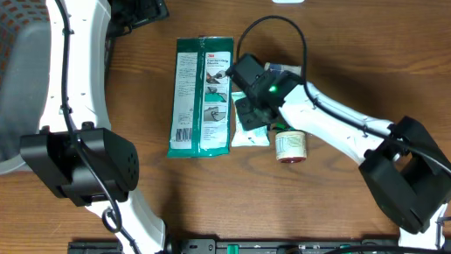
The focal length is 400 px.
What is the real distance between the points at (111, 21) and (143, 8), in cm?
6.0
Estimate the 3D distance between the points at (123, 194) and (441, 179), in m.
0.40
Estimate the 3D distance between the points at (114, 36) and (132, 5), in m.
0.09
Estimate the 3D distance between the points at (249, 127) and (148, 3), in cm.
29.8
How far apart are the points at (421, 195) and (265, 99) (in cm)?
26.6
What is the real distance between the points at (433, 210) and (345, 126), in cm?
14.8
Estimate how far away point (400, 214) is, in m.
0.49
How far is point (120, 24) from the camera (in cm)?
67.9
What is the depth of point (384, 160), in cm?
46.6
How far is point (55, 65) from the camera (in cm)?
46.2
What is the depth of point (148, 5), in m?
0.68
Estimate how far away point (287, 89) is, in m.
0.62
